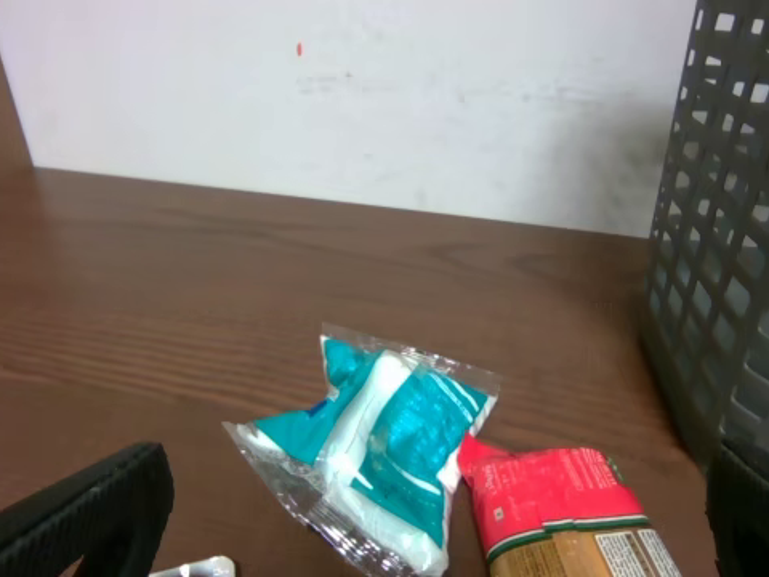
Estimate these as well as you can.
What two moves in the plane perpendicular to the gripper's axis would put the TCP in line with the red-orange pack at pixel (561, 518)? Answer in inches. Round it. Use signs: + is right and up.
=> [3, -5]
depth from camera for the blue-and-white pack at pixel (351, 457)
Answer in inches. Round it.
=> 9
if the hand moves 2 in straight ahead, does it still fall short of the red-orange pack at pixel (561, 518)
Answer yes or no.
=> Yes
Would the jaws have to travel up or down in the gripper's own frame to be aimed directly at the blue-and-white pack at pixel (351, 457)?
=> down
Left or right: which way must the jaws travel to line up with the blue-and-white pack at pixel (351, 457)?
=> left
